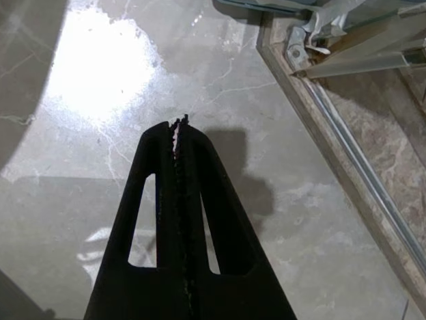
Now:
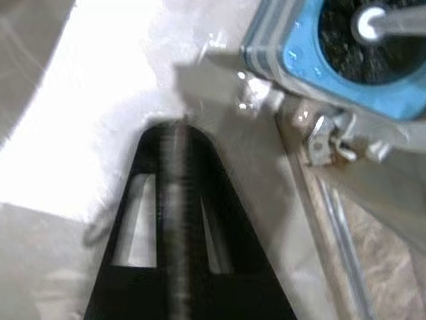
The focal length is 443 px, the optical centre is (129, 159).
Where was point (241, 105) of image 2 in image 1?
[225, 42]
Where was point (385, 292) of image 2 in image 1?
[394, 176]
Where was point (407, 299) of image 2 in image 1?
[416, 179]
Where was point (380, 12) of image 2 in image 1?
out of view
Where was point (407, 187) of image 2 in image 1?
[364, 30]
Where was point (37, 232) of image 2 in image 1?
[74, 197]
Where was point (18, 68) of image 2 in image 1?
[32, 54]
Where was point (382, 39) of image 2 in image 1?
out of view
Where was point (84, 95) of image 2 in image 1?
[91, 64]
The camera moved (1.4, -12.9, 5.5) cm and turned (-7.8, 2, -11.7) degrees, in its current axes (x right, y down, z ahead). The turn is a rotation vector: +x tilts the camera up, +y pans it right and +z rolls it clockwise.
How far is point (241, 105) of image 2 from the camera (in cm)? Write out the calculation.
In image 1: (225, 42)
Lens distortion: small
Corrected for the turn = (225, 42) rotated by (7.8, -2, 11.7) degrees = (242, -2)
Shift in y = -2 - 105 = -107 px
Pixels from centre = -2 - 159 = -161 px
Depth = (focal length * move down - pixels from centre * move ahead) / shift = (443 * (-12.9) - (-161) * 5.5) / (-107) = (-5714.7 - (-885.5)) / (-107) = -4829.2 / (-107) = 45.1 cm
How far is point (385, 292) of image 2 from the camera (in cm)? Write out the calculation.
In image 1: (394, 176)
Lens distortion: small
Corrected for the turn = (394, 176) rotated by (7.8, -2, 11.7) degrees = (370, 167)
Shift in y = 167 - 292 = -125 px
Pixels from centre = 167 - 159 = 8 px
Depth = (focal length * move down - pixels from centre * move ahead) / shift = (443 * (-12.9) - 8 * 5.5) / (-125) = (-5714.7 - 44) / (-125) = -5758.7 / (-125) = 46.1 cm
